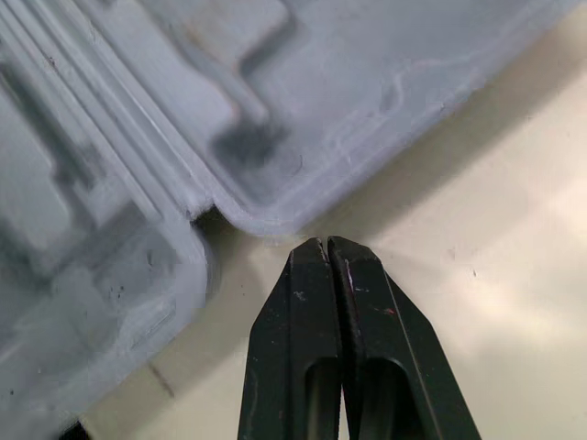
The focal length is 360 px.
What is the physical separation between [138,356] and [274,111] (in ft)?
0.26

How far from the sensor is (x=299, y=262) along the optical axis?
3.00 inches

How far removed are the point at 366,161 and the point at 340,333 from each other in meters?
0.04

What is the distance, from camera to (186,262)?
3.64 inches

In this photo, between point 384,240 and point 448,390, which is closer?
point 448,390

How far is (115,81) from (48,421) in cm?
9.3

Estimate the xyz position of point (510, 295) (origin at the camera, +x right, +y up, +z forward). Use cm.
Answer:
(6.5, -2.2, 10.8)

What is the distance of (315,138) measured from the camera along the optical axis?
0.356 feet

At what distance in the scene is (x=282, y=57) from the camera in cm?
11.3

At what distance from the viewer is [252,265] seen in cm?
11.3

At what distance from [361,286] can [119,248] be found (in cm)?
7.5

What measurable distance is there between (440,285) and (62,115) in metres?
0.12

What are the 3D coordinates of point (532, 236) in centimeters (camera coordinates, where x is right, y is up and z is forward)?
(7.2, -0.4, 10.8)

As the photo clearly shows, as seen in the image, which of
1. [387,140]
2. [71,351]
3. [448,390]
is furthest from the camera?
[71,351]

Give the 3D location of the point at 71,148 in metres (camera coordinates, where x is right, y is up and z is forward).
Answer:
(-0.067, 0.022, 0.107)

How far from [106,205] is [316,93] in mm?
71

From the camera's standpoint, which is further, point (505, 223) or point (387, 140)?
point (505, 223)

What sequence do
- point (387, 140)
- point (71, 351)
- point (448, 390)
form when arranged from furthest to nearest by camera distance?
point (71, 351), point (387, 140), point (448, 390)

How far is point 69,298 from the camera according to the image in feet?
0.36

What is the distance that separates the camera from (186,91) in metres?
0.10

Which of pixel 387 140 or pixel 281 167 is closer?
pixel 387 140

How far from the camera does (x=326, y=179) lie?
84mm

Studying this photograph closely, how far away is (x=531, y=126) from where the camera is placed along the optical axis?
11.1cm
